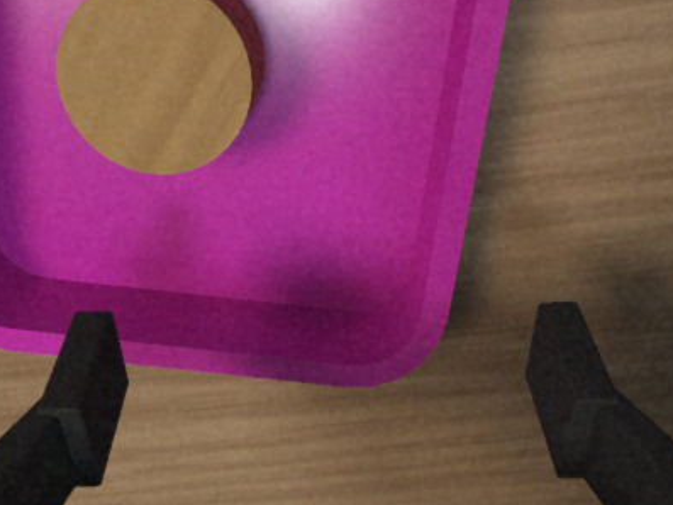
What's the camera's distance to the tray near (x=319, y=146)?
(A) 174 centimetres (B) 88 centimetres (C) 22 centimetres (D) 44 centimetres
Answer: (C) 22 centimetres
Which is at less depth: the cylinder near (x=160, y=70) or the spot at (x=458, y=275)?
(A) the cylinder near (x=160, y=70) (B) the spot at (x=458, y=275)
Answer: (A) the cylinder near (x=160, y=70)
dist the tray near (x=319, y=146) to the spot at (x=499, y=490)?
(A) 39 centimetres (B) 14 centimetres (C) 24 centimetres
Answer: (B) 14 centimetres
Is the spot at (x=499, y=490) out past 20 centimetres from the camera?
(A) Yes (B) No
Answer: (A) Yes
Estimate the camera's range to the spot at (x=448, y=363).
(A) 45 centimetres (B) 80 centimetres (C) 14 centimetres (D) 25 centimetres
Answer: (D) 25 centimetres
